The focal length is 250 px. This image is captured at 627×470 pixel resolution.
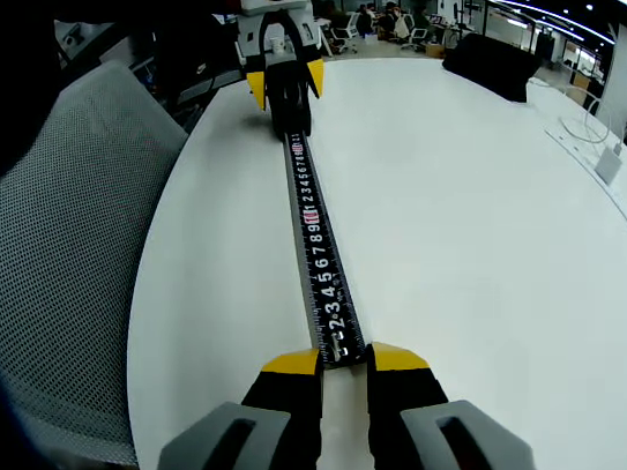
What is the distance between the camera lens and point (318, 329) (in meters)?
0.125

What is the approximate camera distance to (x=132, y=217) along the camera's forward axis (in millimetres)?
230

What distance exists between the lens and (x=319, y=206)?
18.3 centimetres

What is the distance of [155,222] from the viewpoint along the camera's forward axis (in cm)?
22.3

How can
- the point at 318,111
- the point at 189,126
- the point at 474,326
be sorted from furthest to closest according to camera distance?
the point at 189,126, the point at 318,111, the point at 474,326

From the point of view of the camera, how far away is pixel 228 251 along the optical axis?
18.3 centimetres

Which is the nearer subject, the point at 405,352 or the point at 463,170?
the point at 405,352

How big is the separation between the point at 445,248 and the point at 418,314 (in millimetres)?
54

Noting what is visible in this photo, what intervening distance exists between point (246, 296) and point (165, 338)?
0.241 feet

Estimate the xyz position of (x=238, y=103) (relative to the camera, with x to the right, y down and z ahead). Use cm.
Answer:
(-14.7, -24.6, 40.0)

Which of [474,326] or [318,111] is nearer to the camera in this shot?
[474,326]

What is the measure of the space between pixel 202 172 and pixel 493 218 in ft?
0.992

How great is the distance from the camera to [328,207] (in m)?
0.195

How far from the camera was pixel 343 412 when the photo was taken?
10.4 cm

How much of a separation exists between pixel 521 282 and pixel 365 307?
4.61 inches

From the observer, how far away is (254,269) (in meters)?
0.169

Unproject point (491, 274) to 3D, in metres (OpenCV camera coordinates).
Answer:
(0.122, 0.028, 0.135)

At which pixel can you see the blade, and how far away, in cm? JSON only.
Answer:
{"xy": [318, 239], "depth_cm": 16.2}
